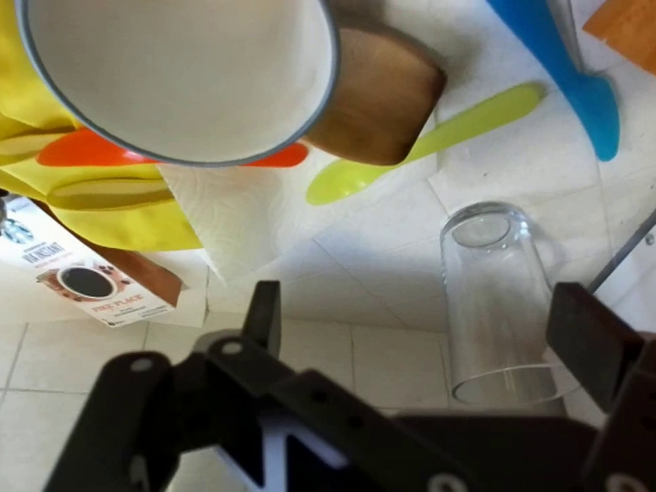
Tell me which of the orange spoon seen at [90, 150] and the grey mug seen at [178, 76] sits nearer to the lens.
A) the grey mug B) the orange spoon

A) the grey mug

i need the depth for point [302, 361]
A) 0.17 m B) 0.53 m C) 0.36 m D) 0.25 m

B) 0.53 m

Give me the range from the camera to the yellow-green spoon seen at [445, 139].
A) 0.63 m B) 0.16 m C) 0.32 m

C) 0.32 m

